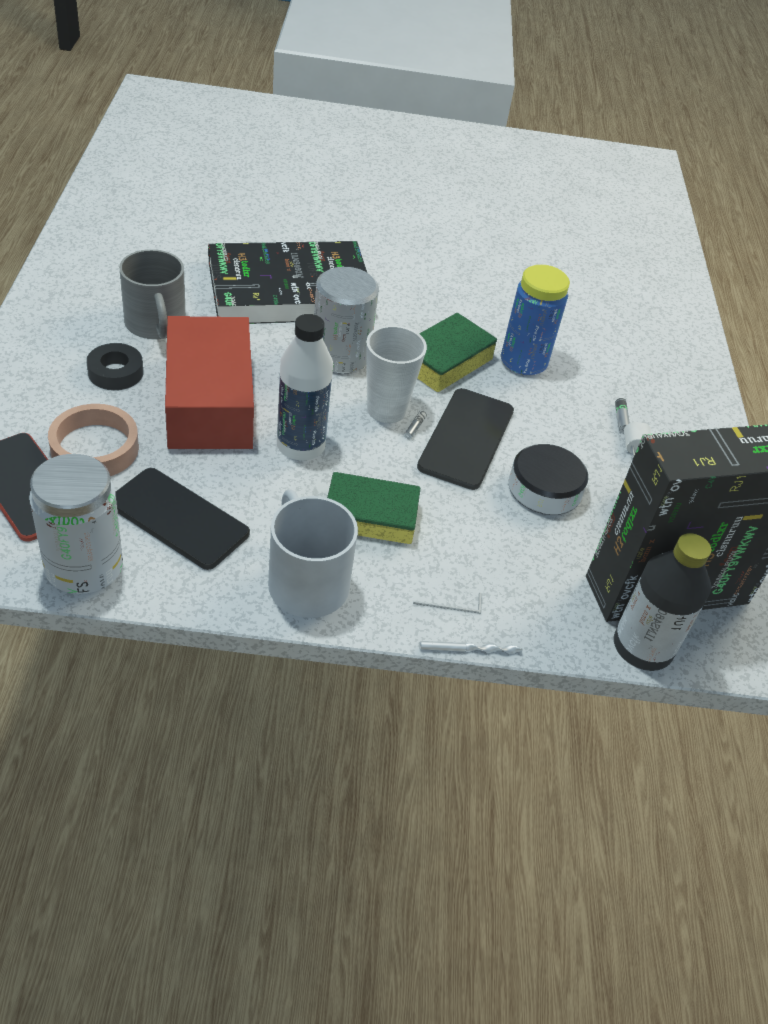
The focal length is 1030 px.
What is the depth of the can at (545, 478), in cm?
112.5
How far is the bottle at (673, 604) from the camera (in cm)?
92.2
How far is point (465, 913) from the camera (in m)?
1.62
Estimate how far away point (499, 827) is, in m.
1.73
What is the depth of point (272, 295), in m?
1.31
